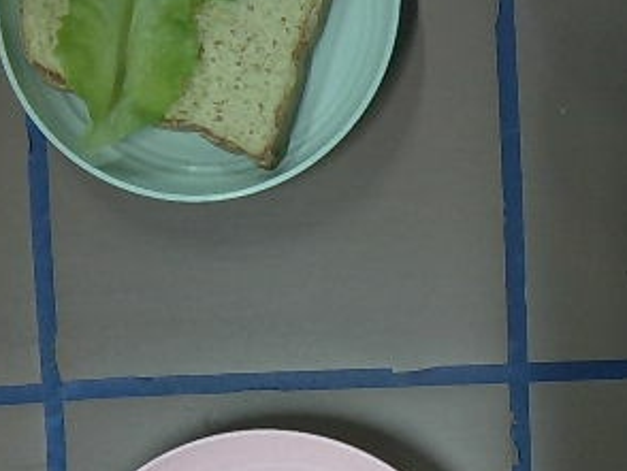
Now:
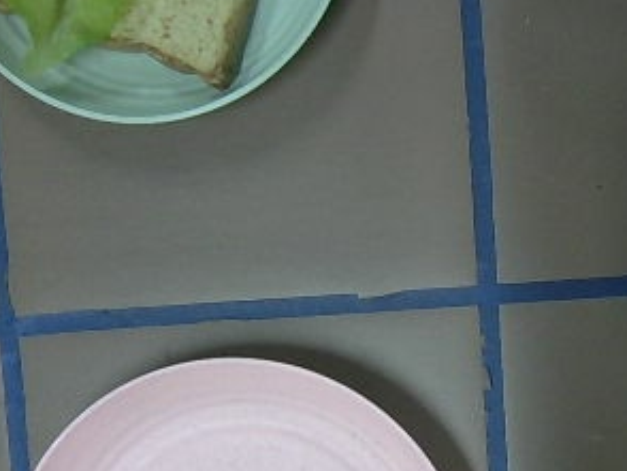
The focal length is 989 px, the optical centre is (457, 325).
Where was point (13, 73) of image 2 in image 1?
[69, 148]
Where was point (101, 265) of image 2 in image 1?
[145, 334]
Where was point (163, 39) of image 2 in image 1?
[215, 121]
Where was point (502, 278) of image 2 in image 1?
[533, 357]
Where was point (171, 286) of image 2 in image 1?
[213, 356]
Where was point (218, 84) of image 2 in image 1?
[266, 165]
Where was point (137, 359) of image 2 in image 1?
[177, 426]
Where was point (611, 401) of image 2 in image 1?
out of view
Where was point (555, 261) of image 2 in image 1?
[584, 342]
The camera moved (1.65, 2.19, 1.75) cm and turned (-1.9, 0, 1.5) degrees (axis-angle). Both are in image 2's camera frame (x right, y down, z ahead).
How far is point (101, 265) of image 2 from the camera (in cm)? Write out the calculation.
Match in image 1: (145, 334)
Lens distortion: small
Corrected for the turn = (145, 334) rotated by (1.9, 0, -1.5) degrees = (145, 309)
Disparity in x = 145 − 101 = 44 px
Pixels from centre = 145 − 457 = -312 px
Depth = (focal length × move right − pixels from centre × move ahead) ÷ disparity = (989 × 1.65 − (-312) × 1.75) ÷ 44 = (1631.85 − (-546)) ÷ 44 = 2177.85 ÷ 44 = 49.5 cm
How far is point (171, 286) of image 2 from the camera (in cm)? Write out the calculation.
Match in image 1: (213, 356)
Lens distortion: small
Corrected for the turn = (213, 356) rotated by (1.9, 0, -1.5) degrees = (214, 330)
Disparity in y = 330 − 286 = 44 px
Pixels from centre = 330 − 325 = 5 px
Depth = (focal length × move down − pixels from centre × move ahead) ÷ disparity = (989 × 2.19 − 5 × 1.75) ÷ 44 = (2165.91 − 8.75) ÷ 44 = 2157.16 ÷ 44 = 49.0 cm
